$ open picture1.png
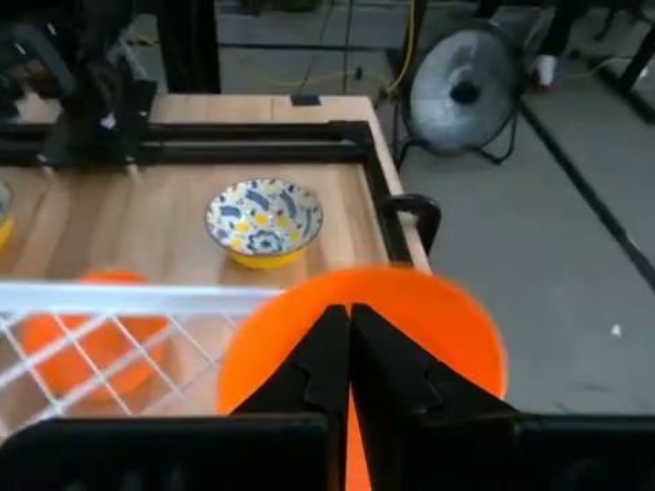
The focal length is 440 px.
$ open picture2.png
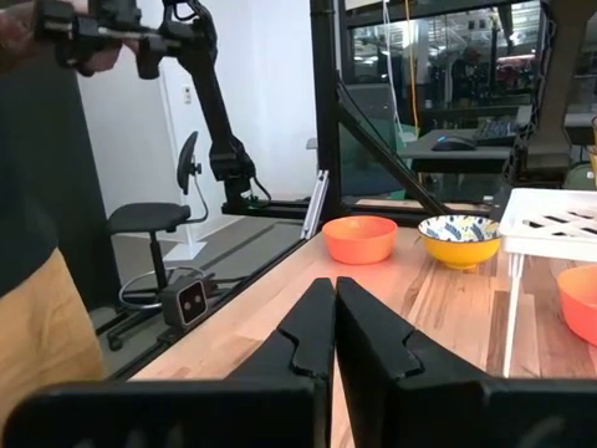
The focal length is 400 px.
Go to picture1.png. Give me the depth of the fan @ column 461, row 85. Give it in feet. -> 6.1
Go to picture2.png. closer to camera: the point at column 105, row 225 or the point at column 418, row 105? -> point at column 105, row 225
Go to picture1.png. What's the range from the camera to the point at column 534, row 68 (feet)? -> 9.2
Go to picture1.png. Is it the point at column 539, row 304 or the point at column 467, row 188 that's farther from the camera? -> point at column 467, row 188
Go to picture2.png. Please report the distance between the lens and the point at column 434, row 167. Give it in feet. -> 3.9
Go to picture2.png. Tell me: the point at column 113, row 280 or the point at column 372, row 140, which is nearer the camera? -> point at column 372, row 140
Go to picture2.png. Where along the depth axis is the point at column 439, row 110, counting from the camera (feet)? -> 11.0
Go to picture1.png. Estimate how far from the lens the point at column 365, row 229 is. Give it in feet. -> 1.8
